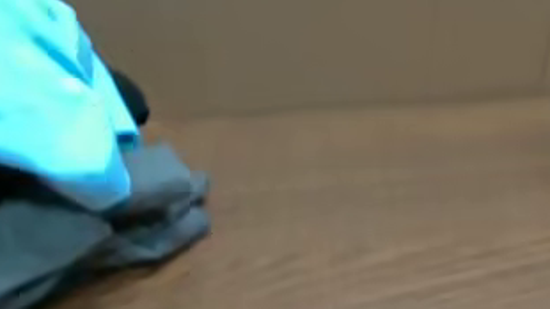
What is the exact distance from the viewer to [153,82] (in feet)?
2.00

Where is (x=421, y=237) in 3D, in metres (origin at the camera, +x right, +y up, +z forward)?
(0.109, -0.061, 0.422)

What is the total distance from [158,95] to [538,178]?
38.2 cm

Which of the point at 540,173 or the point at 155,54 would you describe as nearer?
the point at 540,173

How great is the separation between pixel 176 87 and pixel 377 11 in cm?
22.4

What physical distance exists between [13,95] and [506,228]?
13.59 inches

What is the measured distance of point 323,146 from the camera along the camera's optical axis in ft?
1.84

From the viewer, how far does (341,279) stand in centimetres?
38.2

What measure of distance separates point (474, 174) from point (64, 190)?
1.141 ft

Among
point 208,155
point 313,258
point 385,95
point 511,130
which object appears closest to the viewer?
point 313,258

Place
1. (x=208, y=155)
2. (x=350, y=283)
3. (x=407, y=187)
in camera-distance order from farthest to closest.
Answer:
(x=208, y=155)
(x=407, y=187)
(x=350, y=283)

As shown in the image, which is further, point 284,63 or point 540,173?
point 284,63

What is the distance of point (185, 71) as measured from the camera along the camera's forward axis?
0.61 m

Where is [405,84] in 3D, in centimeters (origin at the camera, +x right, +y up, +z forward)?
(14.6, 7.8, 64.1)

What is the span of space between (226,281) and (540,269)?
21.5cm

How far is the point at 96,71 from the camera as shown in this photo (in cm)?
39.5

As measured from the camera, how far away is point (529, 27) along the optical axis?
627 mm

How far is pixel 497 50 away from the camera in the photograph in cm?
63.5

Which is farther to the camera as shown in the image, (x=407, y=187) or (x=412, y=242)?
(x=407, y=187)

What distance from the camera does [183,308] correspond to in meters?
0.36

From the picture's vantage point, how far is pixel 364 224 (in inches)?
17.28

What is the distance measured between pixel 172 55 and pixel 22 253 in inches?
12.71

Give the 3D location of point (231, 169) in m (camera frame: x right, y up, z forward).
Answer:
(-0.039, -0.014, 0.524)
